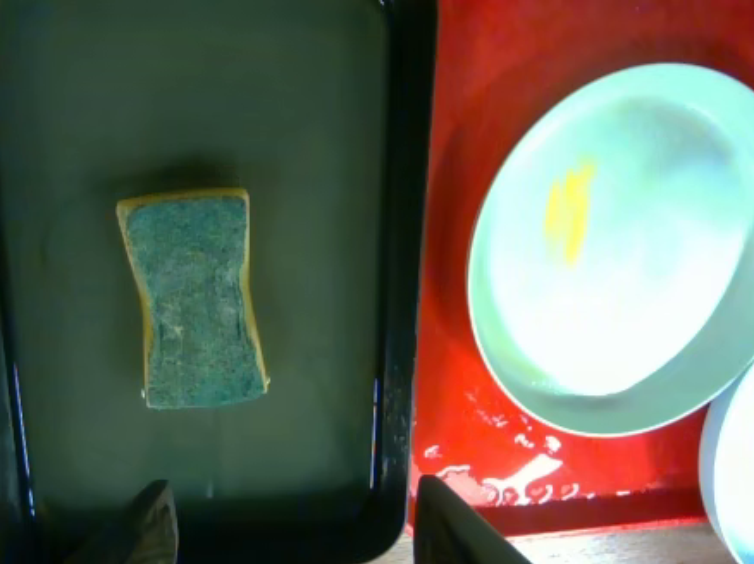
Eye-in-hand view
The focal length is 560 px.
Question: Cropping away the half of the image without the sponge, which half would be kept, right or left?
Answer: Left.

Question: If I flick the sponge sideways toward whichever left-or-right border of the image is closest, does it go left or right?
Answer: Left.

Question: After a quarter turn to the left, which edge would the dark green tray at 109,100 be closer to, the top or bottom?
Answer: Bottom.

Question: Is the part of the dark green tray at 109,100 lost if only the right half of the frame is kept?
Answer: Yes.

